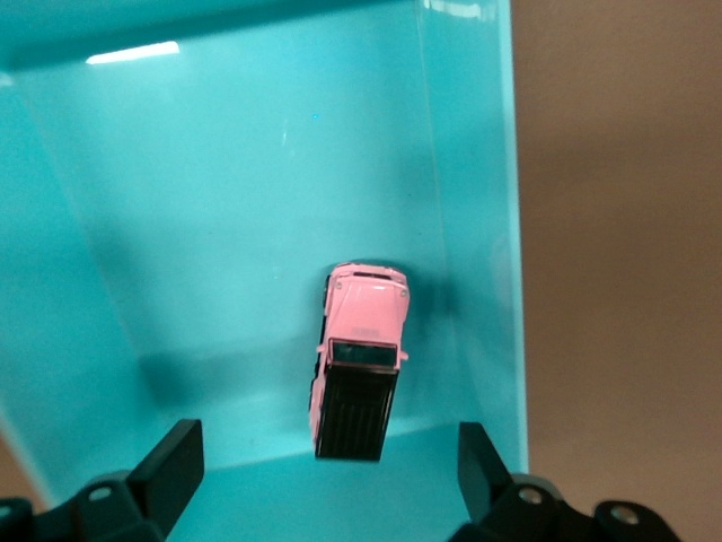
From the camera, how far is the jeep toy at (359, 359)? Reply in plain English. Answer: In this image, the depth of the jeep toy at (359, 359) is roughly 10.3 in.
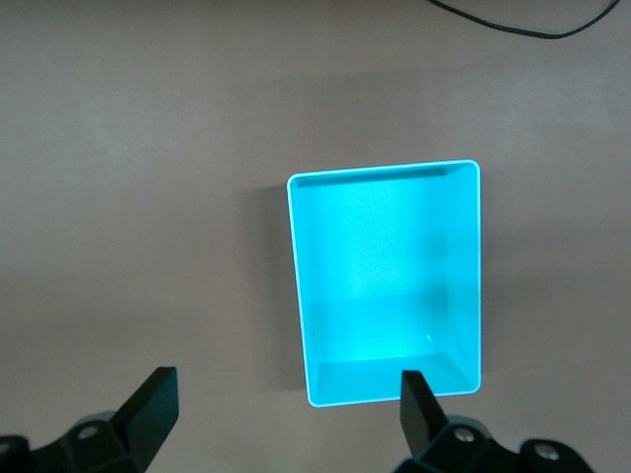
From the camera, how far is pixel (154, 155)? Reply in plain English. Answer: In this image, the depth of pixel (154, 155) is roughly 22.2 in.
